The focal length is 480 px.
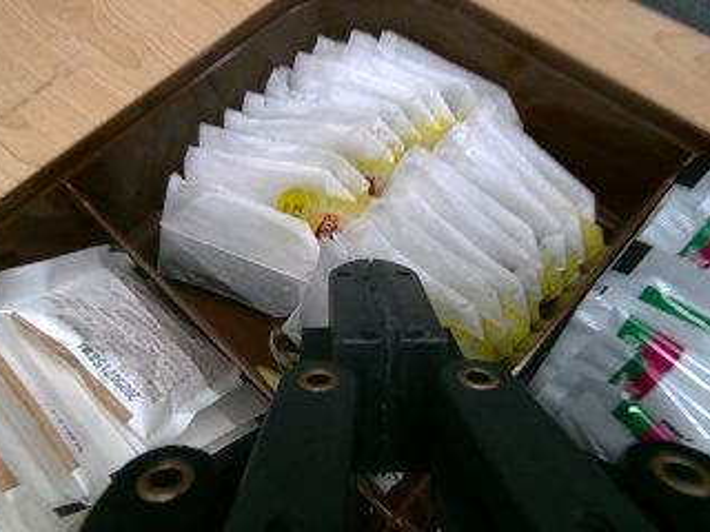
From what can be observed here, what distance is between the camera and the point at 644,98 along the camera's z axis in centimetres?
13.7

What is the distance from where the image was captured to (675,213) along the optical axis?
12.8cm

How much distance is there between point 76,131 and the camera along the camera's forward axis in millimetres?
212

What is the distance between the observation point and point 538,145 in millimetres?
170

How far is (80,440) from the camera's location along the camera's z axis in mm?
113

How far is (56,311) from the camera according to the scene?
123 mm

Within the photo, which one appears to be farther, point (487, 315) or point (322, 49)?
point (322, 49)

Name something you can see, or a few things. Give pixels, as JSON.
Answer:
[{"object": "white tea bag", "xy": [316, 304]}]

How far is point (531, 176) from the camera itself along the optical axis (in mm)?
153

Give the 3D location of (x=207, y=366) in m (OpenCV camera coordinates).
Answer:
(-0.043, 0.029, 0.138)

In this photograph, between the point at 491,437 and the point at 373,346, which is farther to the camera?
the point at 373,346

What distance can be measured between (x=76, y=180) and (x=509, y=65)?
0.139m

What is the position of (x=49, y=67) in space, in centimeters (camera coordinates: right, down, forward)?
(-15.0, -9.8, 22.8)

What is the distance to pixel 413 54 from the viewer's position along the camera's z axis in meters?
0.172

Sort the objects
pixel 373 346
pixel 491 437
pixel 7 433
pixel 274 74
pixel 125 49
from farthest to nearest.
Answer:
pixel 125 49, pixel 274 74, pixel 7 433, pixel 373 346, pixel 491 437

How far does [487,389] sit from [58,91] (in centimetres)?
24.3

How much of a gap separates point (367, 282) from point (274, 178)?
0.219 ft

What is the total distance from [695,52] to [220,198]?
0.745 feet
